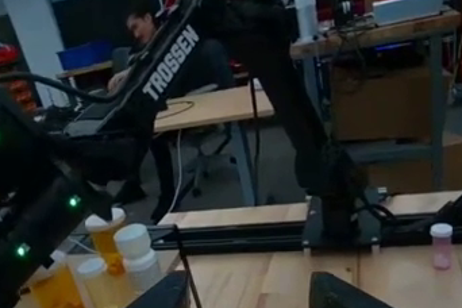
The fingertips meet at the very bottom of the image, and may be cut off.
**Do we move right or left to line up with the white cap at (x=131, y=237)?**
Easy: left.

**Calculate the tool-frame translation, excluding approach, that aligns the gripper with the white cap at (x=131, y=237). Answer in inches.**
Shift 3.8 in to the left and 4.4 in down.

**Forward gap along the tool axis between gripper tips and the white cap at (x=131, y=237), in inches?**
It's 12.1 in.

